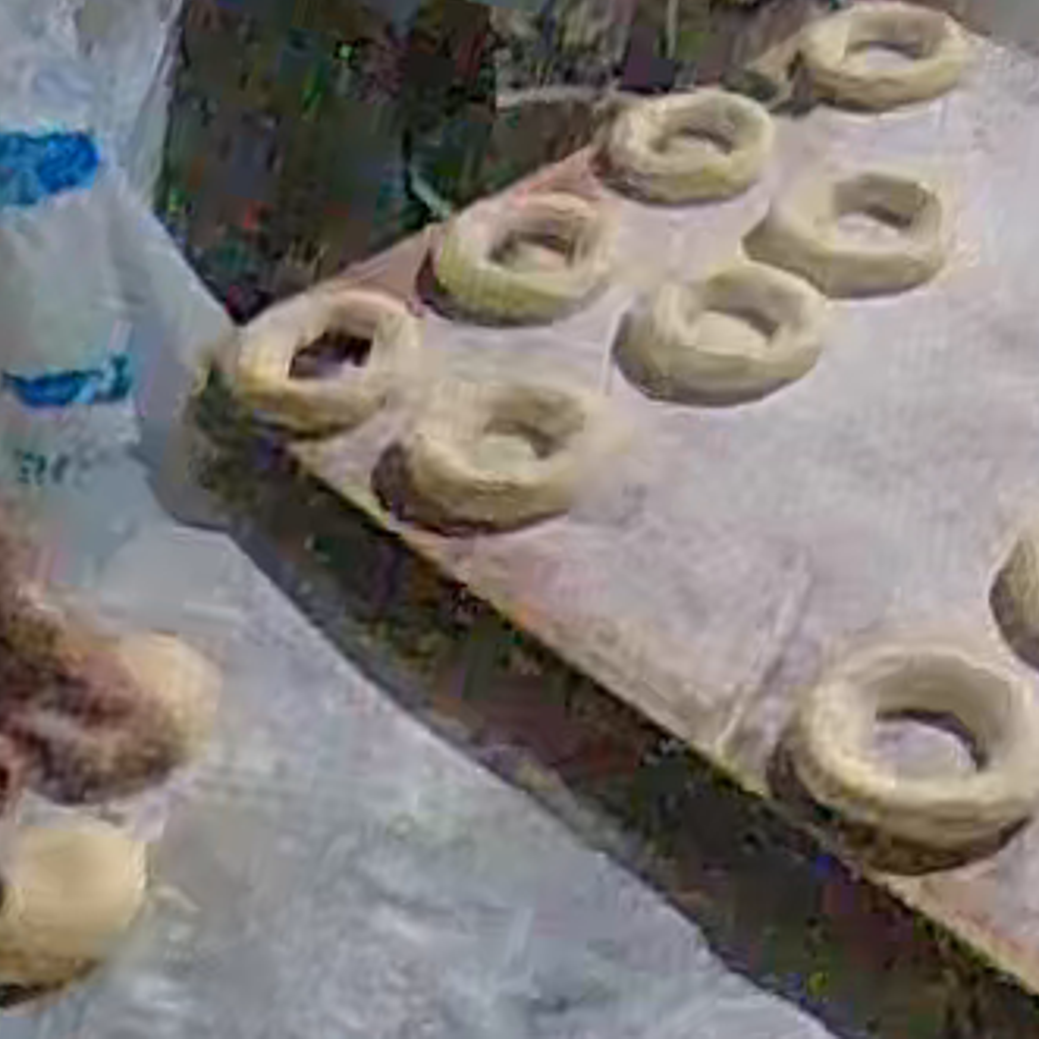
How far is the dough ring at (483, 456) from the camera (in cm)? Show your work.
Endpoints: (375, 470), (584, 468)
Real span ≈ 7.5 cm
Span in pixels = sqrt((584 - 375)^2 + (470 - 468)^2) = 209 px
Focal length ≈ 2090 px
Depth = focal length * real span / span in pixels = 2090 * 7.5 / 209 = 75.0 cm
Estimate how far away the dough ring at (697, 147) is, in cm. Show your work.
Endpoints: (597, 160), (775, 135)
Real span ≈ 7.8 cm
Span in pixels = sqrt((775 - 597)^2 + (160 - 135)^2) = 180 px
Depth = focal length * real span / span in pixels = 2090 * 7.8 / 180 = 90.6 cm
